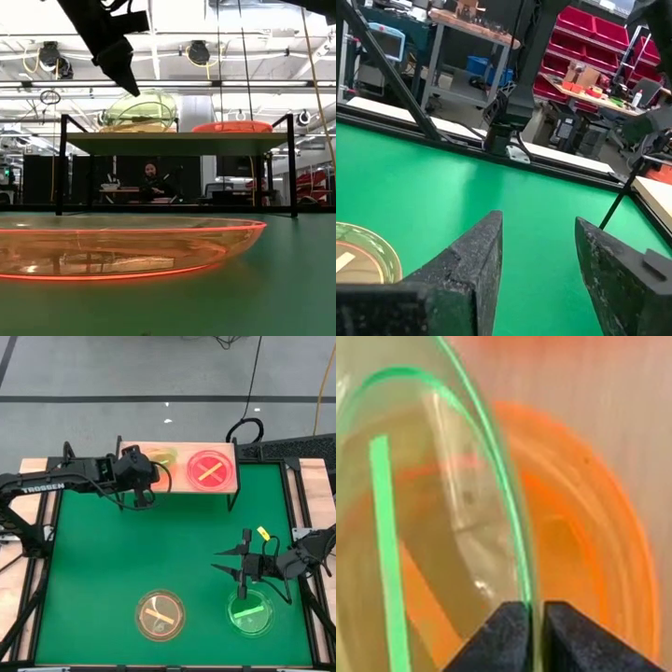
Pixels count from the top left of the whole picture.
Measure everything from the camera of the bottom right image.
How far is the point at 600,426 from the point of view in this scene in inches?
7.36

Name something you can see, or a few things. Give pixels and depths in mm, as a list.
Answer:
- green plate [389,507]: 170 mm
- orange plate [602,557]: 174 mm

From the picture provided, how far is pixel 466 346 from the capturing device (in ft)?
0.72

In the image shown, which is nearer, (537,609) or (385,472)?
(537,609)

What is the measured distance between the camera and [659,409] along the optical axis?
0.18 m

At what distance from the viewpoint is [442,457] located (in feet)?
0.54

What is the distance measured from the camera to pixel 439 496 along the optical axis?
0.16m

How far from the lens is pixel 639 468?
17.9cm

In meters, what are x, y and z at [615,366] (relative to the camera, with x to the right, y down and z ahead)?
(0.034, -0.042, 0.190)

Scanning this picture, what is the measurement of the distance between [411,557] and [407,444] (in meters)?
0.03

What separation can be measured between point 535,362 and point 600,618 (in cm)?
8.8

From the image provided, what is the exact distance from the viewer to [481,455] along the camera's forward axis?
0.16 metres

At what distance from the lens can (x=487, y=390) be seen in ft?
0.69

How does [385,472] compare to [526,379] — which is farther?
[526,379]

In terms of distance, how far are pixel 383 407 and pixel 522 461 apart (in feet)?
0.15

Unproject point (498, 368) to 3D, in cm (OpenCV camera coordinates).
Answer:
(-0.2, -4.7, 21.1)

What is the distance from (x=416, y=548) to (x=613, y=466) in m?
0.06

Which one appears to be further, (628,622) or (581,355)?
(581,355)
